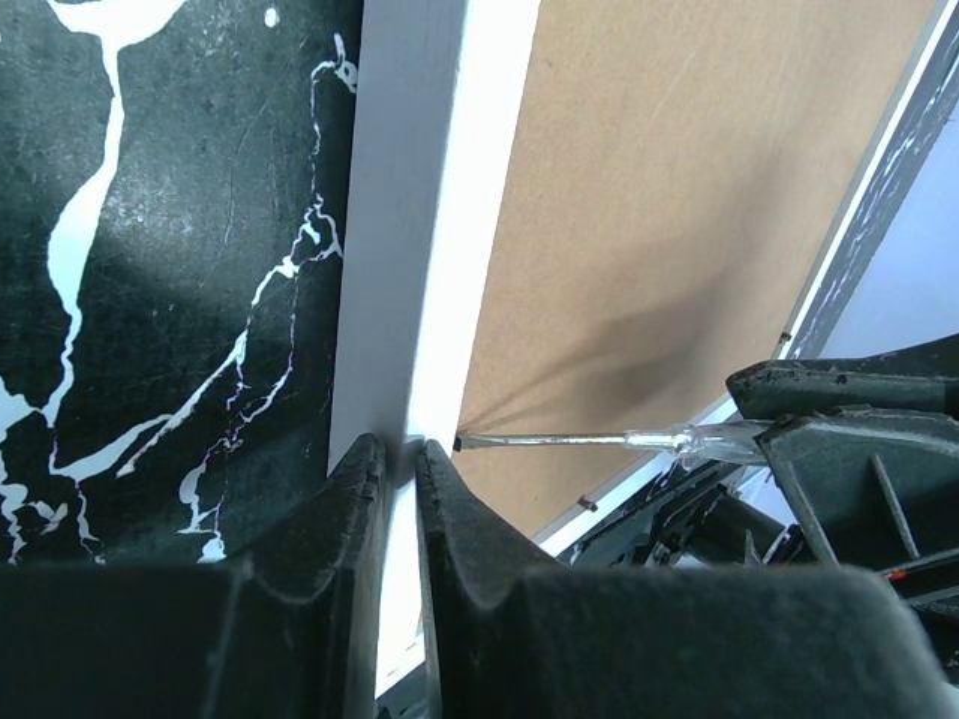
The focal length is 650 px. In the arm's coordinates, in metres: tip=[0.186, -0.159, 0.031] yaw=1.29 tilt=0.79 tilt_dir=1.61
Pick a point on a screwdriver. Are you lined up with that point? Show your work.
Screwdriver: at (721, 442)
Going straight down, the gripper lands at: (347, 406)
Error right in the picture ≈ 0.088 m
Error up in the picture ≈ -0.028 m
Picture right, in the arm's axes = (cos(yaw), sin(yaw)) = (cos(1.29), sin(1.29)) = (0.277, 0.961)
Picture up, in the arm's axes = (-sin(yaw), cos(yaw)) = (-0.961, 0.277)
Move = error right × picture right + error up × picture up = 0.088 × (0.277, 0.961) + (-0.028) × (-0.961, 0.277) = (0.051, 0.077) m
Target = tip + move = (0.186, -0.159) + (0.051, 0.077) = (0.237, -0.082) m
Distance to move = √(0.051² + 0.077²) = 0.092 m
Lined up (within 0.02 m)? 0.092 ≥ 0.02, so no
